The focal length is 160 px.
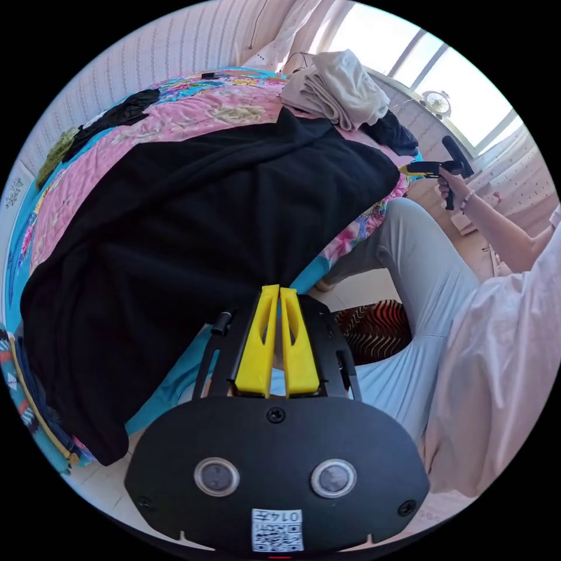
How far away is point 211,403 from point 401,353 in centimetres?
32.7

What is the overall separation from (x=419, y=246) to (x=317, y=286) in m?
0.615

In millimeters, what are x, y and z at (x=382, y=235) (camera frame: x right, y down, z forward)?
(320, -162, 450)

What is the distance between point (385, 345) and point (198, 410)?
40.3 cm

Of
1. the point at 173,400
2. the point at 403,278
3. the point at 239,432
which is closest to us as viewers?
the point at 239,432

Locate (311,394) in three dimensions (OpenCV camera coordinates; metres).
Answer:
(0.013, 0.046, 0.061)

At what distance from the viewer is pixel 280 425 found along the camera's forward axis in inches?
1.69

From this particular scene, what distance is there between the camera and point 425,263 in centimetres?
30.0

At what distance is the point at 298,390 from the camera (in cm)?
6.0

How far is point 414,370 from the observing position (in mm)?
201

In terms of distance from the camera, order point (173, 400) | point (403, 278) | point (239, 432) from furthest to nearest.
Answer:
point (403, 278)
point (173, 400)
point (239, 432)

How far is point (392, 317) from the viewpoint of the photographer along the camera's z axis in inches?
13.65

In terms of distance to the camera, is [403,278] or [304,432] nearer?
[304,432]

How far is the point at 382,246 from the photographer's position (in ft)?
1.492

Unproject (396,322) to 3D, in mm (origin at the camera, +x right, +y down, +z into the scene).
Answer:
(281, 89, 339)

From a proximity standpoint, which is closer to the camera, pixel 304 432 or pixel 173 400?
pixel 304 432

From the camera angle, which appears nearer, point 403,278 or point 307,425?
point 307,425

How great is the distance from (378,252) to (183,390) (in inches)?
24.71

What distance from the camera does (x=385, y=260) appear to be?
45.7 centimetres

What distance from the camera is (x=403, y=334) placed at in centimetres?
32.3

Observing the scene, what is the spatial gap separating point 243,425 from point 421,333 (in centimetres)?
37.1

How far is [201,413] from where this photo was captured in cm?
4.4

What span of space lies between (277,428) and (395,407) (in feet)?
0.816
